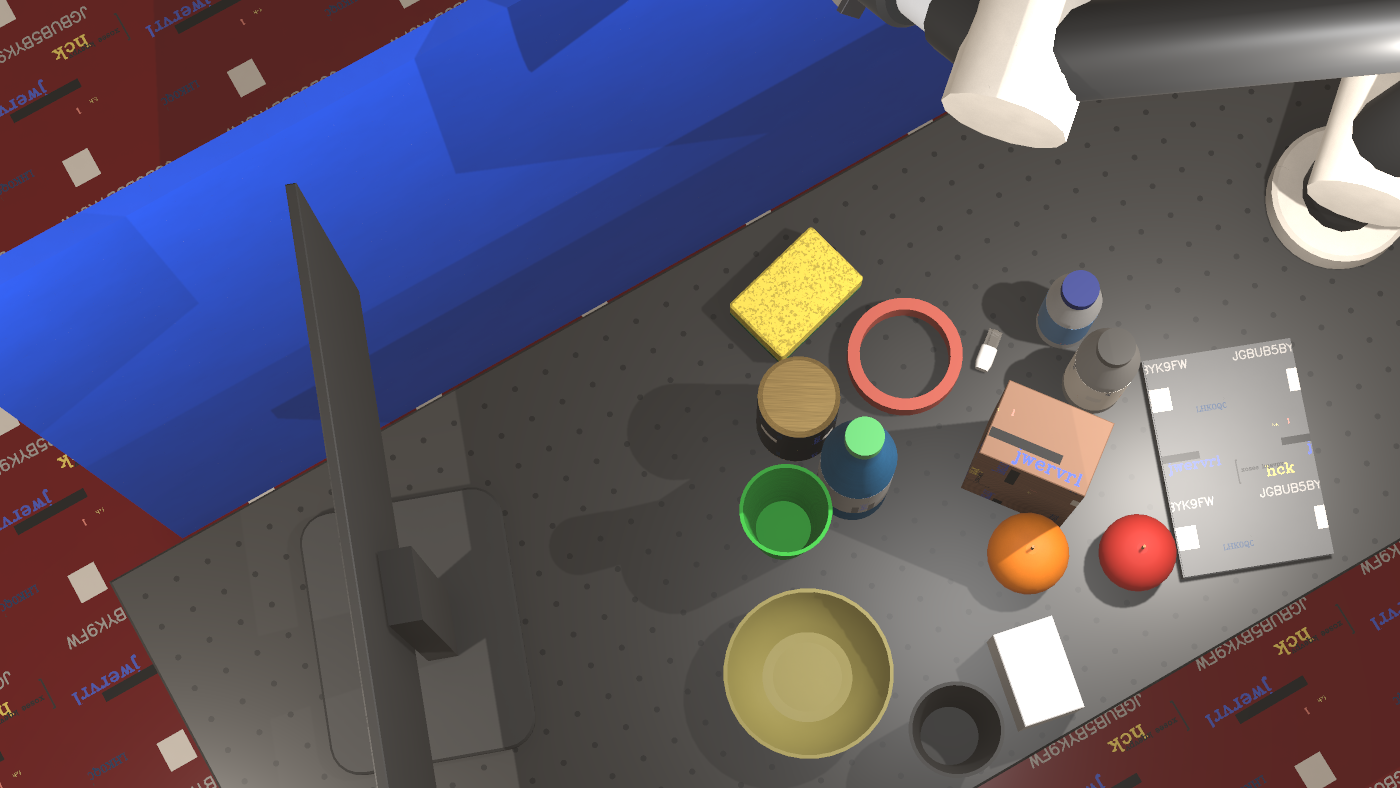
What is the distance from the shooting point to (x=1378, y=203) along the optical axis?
2165mm

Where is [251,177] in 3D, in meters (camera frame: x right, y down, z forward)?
(-0.346, -0.167, 2.137)

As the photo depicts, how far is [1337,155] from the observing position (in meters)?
2.157

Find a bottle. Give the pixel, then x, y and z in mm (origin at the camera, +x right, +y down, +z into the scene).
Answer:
(1101, 370), at (319, -19, 2197)

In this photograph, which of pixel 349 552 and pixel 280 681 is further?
pixel 280 681

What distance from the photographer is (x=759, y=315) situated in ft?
7.569

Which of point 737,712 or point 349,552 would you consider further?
point 737,712

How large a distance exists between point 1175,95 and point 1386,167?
28.6 cm

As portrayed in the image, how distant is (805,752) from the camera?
2.235 m

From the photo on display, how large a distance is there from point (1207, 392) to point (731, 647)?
0.454 meters

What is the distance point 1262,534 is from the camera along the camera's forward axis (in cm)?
228.8

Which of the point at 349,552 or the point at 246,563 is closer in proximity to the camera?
the point at 349,552

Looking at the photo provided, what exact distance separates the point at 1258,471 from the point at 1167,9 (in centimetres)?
56.6

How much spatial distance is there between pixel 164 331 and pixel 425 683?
1.270 feet

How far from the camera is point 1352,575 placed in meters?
3.078

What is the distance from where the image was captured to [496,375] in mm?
2332

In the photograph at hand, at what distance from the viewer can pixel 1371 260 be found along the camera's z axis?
2.337 meters

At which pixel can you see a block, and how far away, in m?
[1035,673], 2.222 m

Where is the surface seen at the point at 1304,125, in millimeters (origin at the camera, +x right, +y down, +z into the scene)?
(517, -230, 2367)
